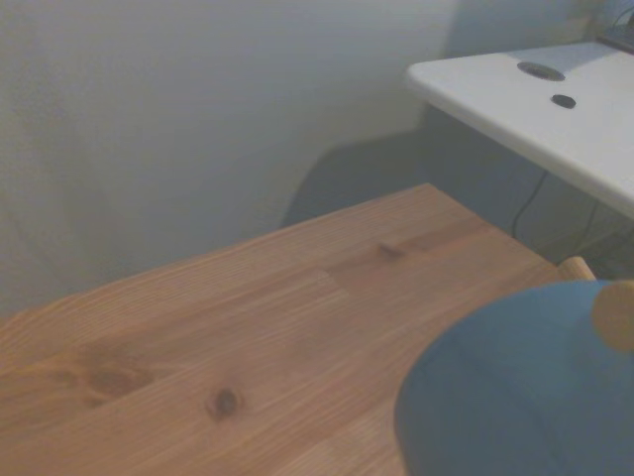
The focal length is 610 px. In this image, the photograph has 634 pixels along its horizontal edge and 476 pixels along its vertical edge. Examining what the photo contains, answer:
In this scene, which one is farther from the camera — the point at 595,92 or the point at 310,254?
the point at 595,92

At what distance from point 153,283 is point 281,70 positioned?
1.441ft

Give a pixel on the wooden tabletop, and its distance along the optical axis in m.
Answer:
(249, 326), 0.380 m

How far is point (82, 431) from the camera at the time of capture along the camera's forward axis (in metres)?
0.302

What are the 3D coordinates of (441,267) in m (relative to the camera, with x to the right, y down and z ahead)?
(0.097, 0.020, 0.468)

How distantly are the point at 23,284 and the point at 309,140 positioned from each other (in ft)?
1.347

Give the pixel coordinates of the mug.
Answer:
(514,387)

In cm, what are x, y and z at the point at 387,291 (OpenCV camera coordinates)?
(5.2, 3.6, 43.3)

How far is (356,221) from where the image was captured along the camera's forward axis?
498 mm

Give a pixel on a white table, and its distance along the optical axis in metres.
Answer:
(535, 108), 0.743 metres

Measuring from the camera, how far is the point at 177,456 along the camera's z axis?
0.985 ft

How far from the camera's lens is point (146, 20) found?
0.614m

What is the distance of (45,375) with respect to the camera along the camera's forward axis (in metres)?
0.325

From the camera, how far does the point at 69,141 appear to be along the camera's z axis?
63.7 centimetres

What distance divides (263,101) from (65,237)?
286mm

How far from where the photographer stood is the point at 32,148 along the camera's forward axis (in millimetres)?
617

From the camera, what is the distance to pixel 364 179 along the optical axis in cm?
99.8

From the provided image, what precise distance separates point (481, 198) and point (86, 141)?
2.874 ft

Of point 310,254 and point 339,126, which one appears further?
point 339,126

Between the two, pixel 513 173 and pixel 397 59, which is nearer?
pixel 397 59
